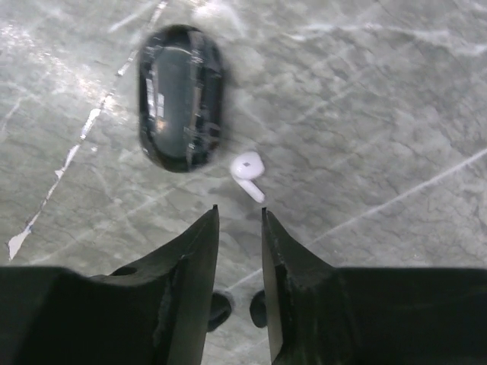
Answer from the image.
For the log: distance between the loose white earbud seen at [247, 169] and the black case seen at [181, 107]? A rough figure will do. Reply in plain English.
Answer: Going straight from the loose white earbud seen at [247, 169] to the black case seen at [181, 107] covers 2 inches.
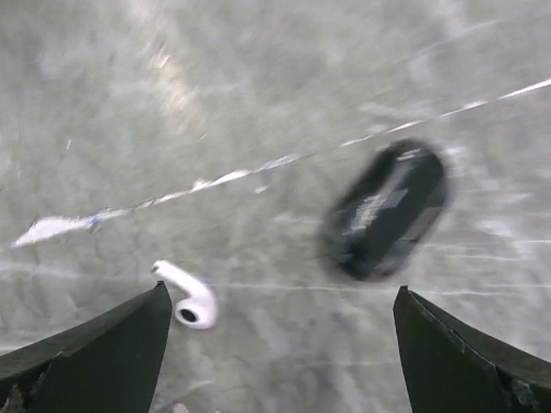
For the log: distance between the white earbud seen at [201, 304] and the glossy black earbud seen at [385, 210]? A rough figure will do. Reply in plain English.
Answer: Going straight from the white earbud seen at [201, 304] to the glossy black earbud seen at [385, 210] covers 3 inches.
